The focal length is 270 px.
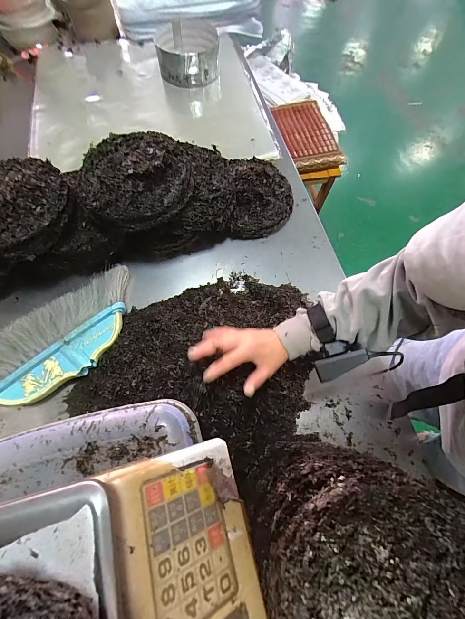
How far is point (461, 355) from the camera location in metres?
0.386

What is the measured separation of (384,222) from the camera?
1.426 m

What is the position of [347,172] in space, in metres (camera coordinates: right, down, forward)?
(0.638, -0.762, 1.514)

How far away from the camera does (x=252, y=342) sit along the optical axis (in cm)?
37.9

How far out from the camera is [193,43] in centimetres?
85.0

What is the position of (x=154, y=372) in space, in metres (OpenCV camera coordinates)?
(-0.128, 0.103, 0.448)

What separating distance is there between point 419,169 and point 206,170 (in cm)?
164.8

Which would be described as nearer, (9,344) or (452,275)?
(452,275)

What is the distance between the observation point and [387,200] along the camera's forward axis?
4.810 feet

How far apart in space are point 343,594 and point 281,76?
195.1 cm

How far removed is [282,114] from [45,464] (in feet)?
3.958

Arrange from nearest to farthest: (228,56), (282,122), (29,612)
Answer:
(29,612) < (228,56) < (282,122)

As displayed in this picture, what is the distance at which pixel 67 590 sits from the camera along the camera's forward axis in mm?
175

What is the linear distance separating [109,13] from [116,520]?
136.1cm

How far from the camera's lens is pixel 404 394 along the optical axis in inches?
20.19

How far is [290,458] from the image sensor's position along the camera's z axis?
1.168ft

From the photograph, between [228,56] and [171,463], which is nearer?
[171,463]

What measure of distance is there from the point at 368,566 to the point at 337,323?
235 mm

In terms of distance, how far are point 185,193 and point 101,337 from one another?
12.09 inches

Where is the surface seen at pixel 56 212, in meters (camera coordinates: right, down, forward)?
(-0.313, -0.172, 0.486)

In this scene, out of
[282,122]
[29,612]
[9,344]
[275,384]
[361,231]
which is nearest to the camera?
[29,612]

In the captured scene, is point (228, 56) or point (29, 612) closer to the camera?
point (29, 612)

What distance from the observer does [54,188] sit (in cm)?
50.4
